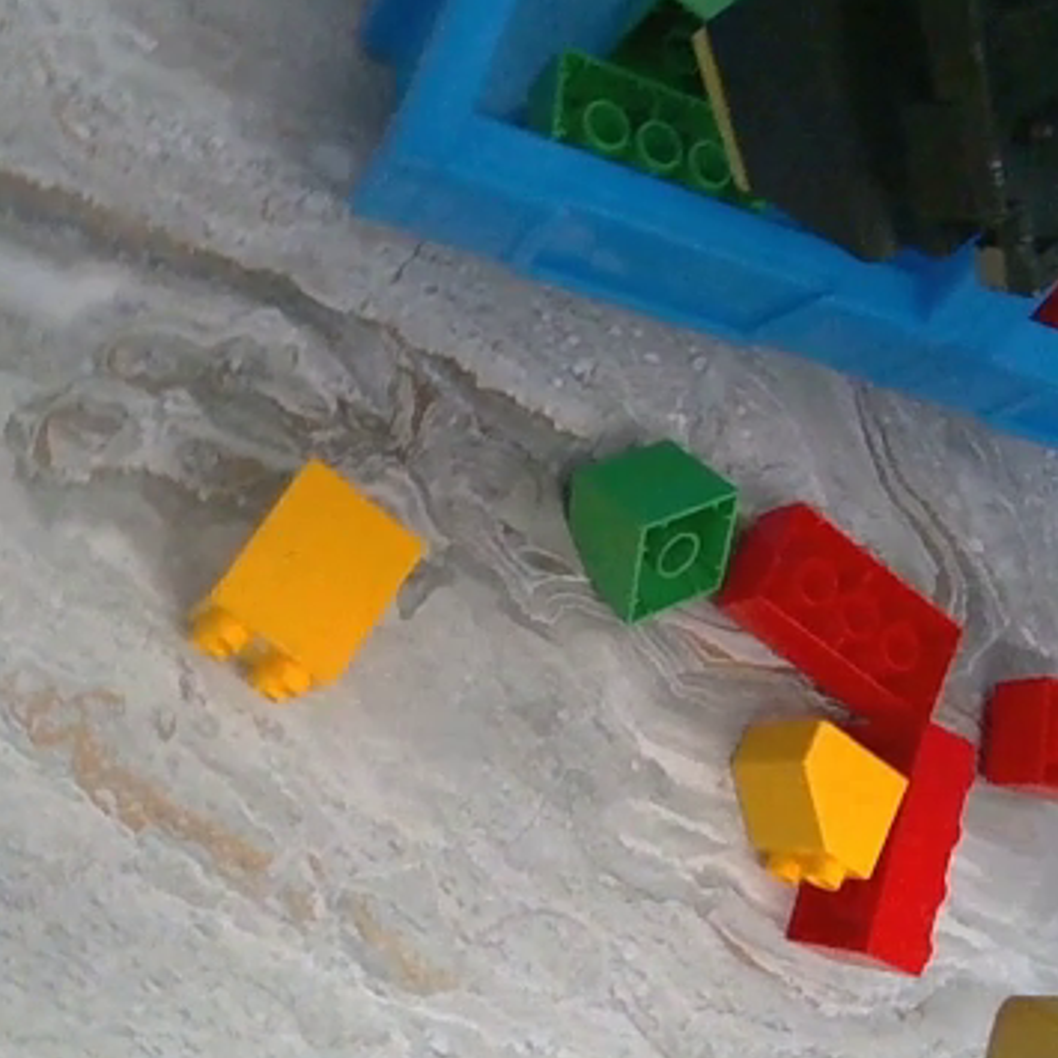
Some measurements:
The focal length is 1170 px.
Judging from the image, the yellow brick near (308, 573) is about 5 cm long.
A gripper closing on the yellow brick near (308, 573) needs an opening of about 3 cm.
